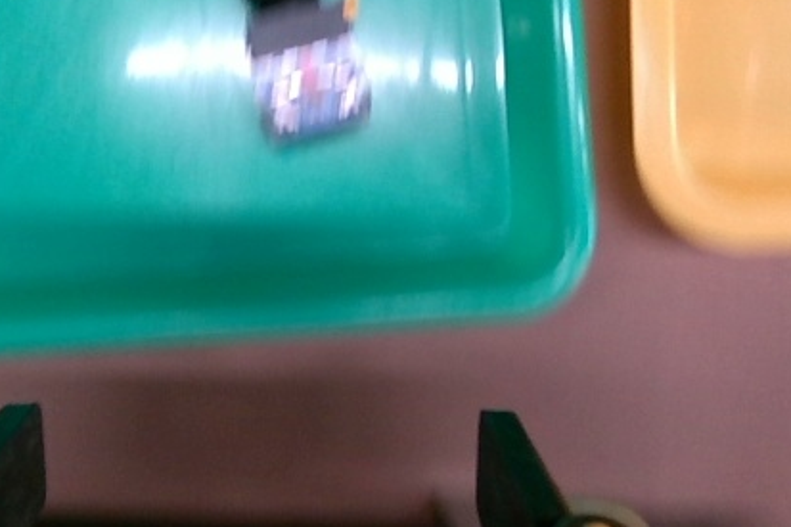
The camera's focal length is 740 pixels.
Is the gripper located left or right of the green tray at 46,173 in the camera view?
right
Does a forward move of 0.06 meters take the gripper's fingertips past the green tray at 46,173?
no
